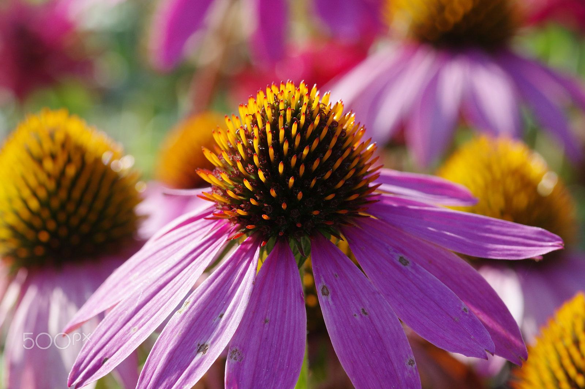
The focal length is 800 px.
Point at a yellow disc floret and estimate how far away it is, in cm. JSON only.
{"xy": [291, 164], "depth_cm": 15.5}
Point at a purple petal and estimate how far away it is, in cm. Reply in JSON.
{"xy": [466, 229], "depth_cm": 15.7}
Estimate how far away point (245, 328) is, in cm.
13.9
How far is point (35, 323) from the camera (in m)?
0.178
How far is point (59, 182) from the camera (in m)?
0.198
